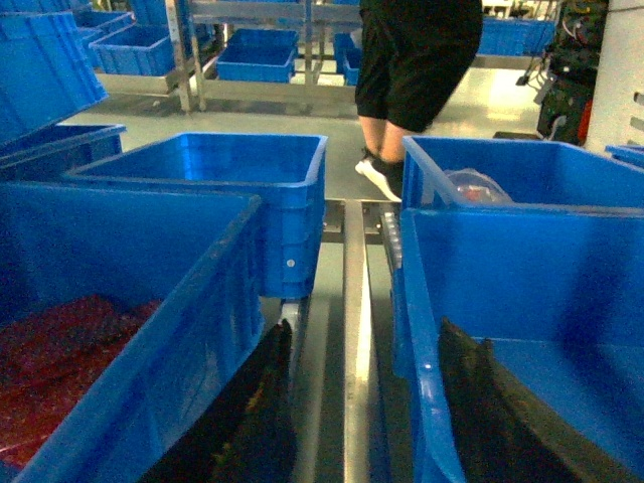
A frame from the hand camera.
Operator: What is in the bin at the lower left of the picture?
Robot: Something dark red, possibly wrapped in plastic
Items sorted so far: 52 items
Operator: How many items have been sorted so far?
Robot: 52 items
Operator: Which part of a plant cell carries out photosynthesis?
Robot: The chloroplast
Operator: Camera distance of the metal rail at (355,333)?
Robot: roughly 50.3 centimeters
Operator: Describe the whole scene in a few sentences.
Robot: Several blue plastic bins are set out in rows, with a metal bar running between the nearer ones. The bin on the left holds something dark red, and the nearest bin on the right looks empty. Behind them, part of a person in black clothing can be seen, with more blue bins further back.
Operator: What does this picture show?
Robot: It shows a group of open blue containers in an indoor work area, with a person partly visible behind them.
